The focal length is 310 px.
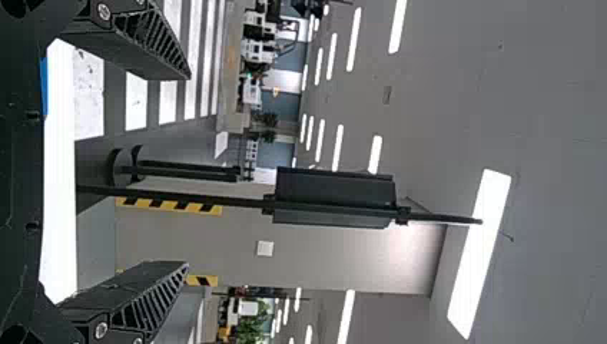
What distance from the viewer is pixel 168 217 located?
2309mm

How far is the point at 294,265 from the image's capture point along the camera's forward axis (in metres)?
2.508

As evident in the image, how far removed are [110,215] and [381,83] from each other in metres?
3.636

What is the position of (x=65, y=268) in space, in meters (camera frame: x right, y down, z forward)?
(-0.414, 0.171, 0.531)

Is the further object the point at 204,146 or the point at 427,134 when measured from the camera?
the point at 204,146

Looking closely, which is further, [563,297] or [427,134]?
[427,134]

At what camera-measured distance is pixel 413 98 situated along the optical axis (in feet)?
11.167

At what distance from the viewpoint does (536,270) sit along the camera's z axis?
1739 mm

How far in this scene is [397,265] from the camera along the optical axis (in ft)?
8.588

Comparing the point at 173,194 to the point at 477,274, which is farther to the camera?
the point at 477,274

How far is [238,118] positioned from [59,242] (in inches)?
248.21

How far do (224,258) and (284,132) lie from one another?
8372 millimetres

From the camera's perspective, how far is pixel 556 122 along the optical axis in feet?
5.584

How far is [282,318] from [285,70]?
25.588 ft

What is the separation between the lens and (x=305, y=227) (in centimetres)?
244.7

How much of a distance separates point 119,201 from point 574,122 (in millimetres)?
2860

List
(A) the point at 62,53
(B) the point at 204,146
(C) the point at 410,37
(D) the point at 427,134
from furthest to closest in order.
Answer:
(B) the point at 204,146 > (C) the point at 410,37 > (D) the point at 427,134 > (A) the point at 62,53

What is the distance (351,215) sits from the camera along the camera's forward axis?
1725mm

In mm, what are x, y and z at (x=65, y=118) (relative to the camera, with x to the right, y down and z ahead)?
(-382, -83, 491)

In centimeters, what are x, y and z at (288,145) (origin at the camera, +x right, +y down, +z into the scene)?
(-54.9, -86.5, 1092.7)

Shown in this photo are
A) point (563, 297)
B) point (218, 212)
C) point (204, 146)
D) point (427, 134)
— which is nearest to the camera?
point (563, 297)

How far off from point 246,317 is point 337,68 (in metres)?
6.865

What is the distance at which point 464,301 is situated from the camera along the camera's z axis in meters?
2.284
